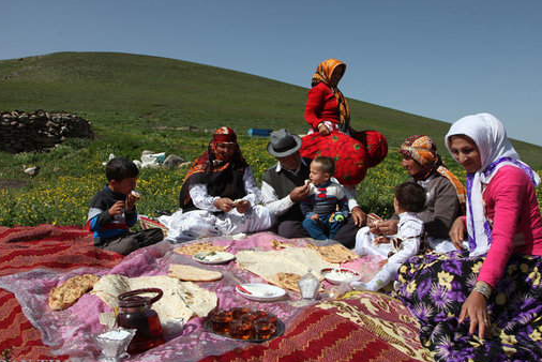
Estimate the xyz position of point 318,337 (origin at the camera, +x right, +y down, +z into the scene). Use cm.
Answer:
(30, 100, 260)

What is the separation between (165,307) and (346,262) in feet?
6.94

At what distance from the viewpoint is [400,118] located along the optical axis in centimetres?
5368

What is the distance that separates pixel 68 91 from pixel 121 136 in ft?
105

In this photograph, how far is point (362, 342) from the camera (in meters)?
2.58

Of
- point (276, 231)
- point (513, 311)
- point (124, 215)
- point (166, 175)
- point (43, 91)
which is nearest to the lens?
point (513, 311)

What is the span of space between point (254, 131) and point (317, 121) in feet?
58.1

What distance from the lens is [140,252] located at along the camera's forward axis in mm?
4191

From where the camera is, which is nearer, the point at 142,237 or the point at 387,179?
the point at 142,237

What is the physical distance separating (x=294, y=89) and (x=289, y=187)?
61.1 m

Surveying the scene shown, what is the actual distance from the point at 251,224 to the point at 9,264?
9.11ft

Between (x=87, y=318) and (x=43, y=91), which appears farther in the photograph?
(x=43, y=91)

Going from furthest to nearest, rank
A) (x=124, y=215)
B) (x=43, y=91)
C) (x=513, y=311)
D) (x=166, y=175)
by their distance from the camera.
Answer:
(x=43, y=91), (x=166, y=175), (x=124, y=215), (x=513, y=311)

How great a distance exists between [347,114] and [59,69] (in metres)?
61.2

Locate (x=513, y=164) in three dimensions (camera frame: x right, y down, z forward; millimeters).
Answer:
(1669, -115, 2786)

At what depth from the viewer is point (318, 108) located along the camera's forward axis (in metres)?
6.31

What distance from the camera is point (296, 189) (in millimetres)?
5097

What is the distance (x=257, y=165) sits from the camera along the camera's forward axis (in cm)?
1256

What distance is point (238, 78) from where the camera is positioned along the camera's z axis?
214 feet

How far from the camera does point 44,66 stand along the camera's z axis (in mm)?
58213

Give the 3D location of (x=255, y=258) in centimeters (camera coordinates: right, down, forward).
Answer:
(-16, 83, 435)

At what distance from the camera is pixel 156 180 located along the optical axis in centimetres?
985

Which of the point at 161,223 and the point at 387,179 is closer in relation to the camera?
the point at 161,223
